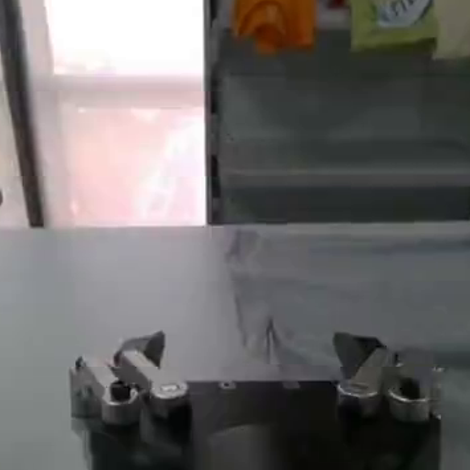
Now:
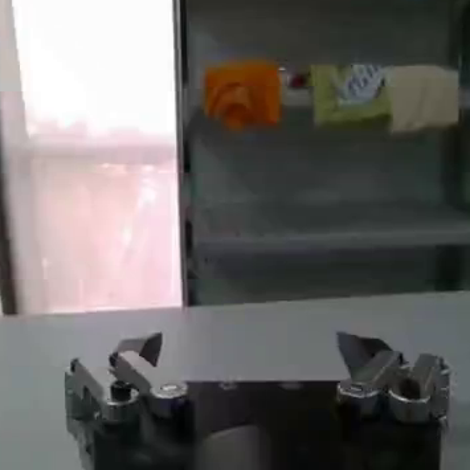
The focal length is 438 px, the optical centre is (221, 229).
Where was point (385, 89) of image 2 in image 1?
[433, 9]
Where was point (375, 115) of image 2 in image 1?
[418, 40]
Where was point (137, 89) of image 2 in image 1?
[164, 16]
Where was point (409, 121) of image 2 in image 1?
[457, 46]
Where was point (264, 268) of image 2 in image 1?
[290, 207]
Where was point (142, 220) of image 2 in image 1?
[168, 156]
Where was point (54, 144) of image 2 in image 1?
[80, 76]
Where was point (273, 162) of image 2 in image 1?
[305, 95]
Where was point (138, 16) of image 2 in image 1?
out of view
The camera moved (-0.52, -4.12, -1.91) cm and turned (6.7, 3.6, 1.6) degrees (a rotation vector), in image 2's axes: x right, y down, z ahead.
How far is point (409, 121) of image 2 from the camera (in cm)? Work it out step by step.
Match in image 1: (457, 46)
Lens distortion: small
With the camera's turn undone = (457, 46) rotated by (-6.7, -3.6, -1.6) degrees = (410, 102)
Shift in y = 102 − 121 = -19 px
Pixels from centre = 102 − 229 = -127 px
Depth = (focal length × move down − pixels from centre × move ahead) / shift = (438 × (-4.12) − (-127) × (-1.91)) / (-19) = (-1804.56 − 242.57) / (-19) = -2047.13 / (-19) = 107.7 cm
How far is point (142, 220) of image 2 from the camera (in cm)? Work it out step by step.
Match in image 1: (168, 156)
Lens distortion: small
With the camera's turn undone = (168, 156) rotated by (-6.7, -3.6, -1.6) degrees = (139, 209)
Shift in y = 209 − 220 = -11 px
Pixels from centre = 209 − 229 = -20 px
Depth = (focal length × move down − pixels from centre × move ahead) / shift = (438 × (-4.12) − (-20) × (-1.91)) / (-11) = (-1804.56 − 38.2) / (-11) = -1842.76 / (-11) = 167.5 cm
